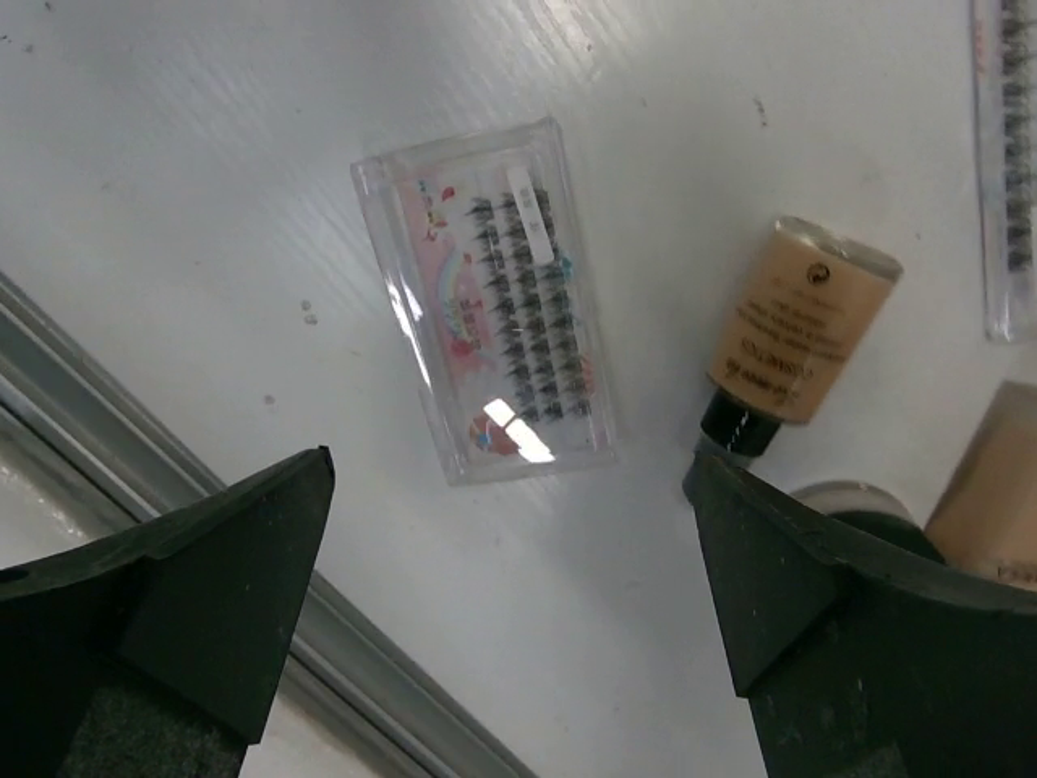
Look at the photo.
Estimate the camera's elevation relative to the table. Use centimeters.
about 20.4 centimetres
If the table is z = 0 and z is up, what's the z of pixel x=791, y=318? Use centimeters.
about 3.2 centimetres
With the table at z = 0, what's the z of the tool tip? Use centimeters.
about 7.7 centimetres
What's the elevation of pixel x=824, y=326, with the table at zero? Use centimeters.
about 3.4 centimetres
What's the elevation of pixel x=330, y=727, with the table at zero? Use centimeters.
about 0.0 centimetres
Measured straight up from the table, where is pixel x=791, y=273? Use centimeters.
about 2.8 centimetres
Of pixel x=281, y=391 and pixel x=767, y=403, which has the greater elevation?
pixel x=767, y=403
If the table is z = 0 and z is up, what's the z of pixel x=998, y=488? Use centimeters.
about 1.9 centimetres
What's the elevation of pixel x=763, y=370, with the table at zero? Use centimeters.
about 3.2 centimetres
